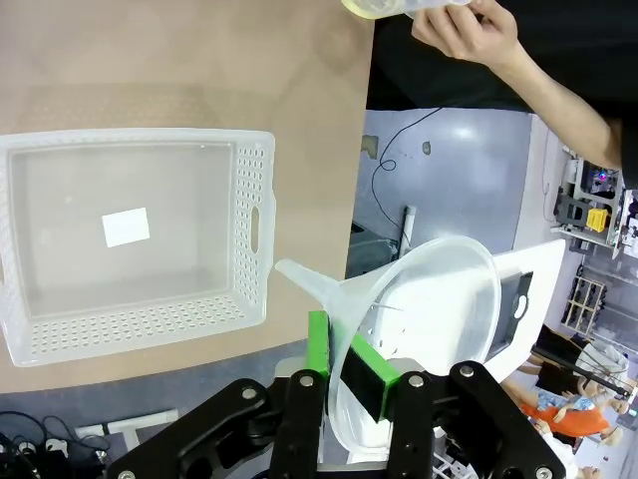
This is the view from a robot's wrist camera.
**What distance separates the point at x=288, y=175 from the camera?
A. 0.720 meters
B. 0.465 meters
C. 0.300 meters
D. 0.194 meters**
B. 0.465 meters

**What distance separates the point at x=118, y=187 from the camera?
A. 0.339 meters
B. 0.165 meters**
A. 0.339 meters

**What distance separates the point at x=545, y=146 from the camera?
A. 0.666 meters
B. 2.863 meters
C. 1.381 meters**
B. 2.863 meters

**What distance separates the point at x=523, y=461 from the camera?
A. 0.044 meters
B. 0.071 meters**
B. 0.071 meters

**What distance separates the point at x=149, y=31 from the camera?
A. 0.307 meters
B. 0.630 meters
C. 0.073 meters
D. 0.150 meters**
A. 0.307 meters

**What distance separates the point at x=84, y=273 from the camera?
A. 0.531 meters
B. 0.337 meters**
B. 0.337 meters

